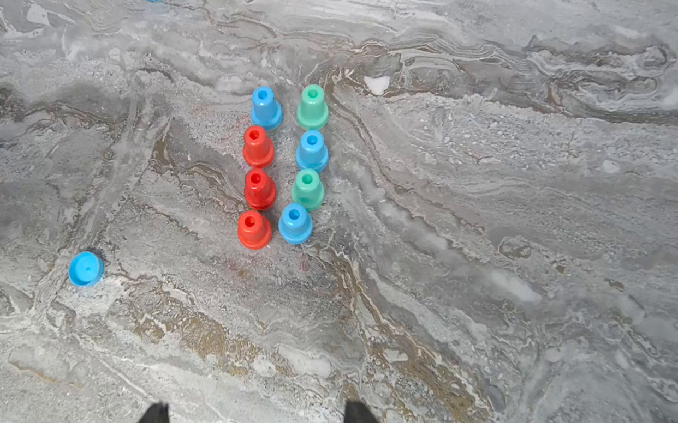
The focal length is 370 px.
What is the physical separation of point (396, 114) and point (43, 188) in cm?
31.3

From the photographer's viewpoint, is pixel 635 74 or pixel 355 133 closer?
pixel 355 133

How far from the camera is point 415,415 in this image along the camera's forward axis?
260 millimetres

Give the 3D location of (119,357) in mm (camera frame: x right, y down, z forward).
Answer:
(-166, 103, 248)

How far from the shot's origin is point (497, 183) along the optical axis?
313 millimetres

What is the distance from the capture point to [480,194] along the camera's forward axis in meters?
0.310

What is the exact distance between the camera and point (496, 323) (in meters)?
0.283

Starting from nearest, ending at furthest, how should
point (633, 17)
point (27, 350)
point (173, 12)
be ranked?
point (27, 350)
point (173, 12)
point (633, 17)

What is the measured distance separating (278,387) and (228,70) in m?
0.255

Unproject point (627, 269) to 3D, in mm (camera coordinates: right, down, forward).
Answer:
(191, 38, 302)

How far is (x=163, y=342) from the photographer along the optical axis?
0.255 metres

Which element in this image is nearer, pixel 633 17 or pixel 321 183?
pixel 321 183

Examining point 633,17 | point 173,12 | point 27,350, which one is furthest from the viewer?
point 633,17

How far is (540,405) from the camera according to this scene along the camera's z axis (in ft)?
0.886

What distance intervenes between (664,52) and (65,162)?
50.6cm

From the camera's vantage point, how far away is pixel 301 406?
254mm

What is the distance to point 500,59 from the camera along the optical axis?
1.135 feet

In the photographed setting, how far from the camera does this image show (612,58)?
35.2cm

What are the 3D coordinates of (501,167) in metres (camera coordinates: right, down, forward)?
(0.119, -0.032, 0.317)

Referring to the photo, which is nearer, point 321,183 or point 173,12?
point 321,183

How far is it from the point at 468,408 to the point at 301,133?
222mm

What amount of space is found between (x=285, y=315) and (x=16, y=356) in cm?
21.4

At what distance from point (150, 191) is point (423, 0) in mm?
292
